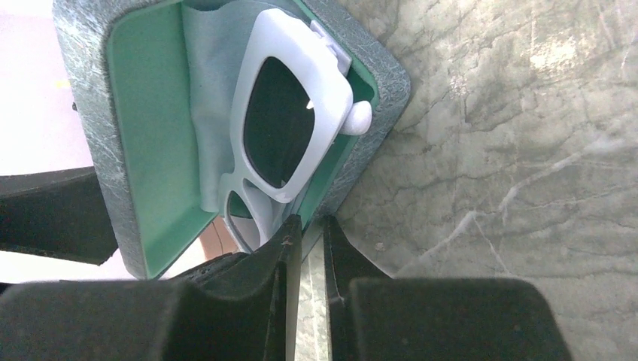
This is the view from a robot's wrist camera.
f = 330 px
Operator: How much distance separates the camera from point (7, 198)? Use a full sentence.
Robot: The depth at point (7, 198) is 0.134m.
Operator: distance from camera to point (288, 95)? Use a full sentence.
Robot: The z-distance from the camera to point (288, 95) is 0.105m.
Operator: What's the camera depth reading for point (314, 307)? Use a full sentence.
Robot: Point (314, 307) appears at a camera distance of 0.195m.
Operator: Point (328, 170) or point (580, 173), farther from camera? Use a full sentence.
Robot: Checking point (328, 170) against point (580, 173), the farther from the camera turns out to be point (328, 170).
Operator: What distance is there between point (328, 170) and point (580, 173)? Use a full sentence.
Robot: In the real scene, point (328, 170) and point (580, 173) are separated by 0.073m, point to point.
Operator: Which is nearest the camera out of point (204, 206) and point (617, 34)? Use a full sentence.
Robot: From the camera's viewpoint, the closer of point (204, 206) and point (617, 34) is point (617, 34).
